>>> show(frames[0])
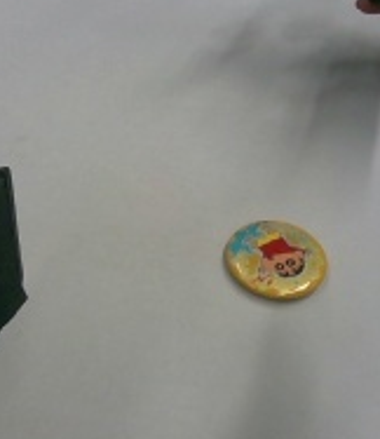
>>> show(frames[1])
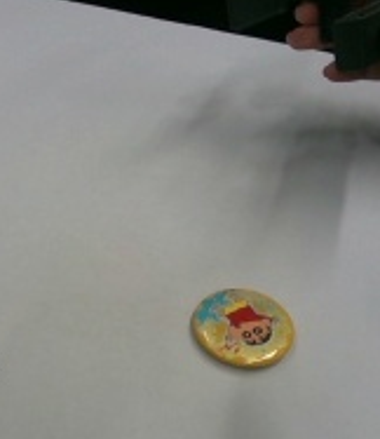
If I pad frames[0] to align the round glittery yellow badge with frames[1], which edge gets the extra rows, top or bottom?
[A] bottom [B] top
[B]
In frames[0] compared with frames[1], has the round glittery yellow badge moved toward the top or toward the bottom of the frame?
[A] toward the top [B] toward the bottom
[A]
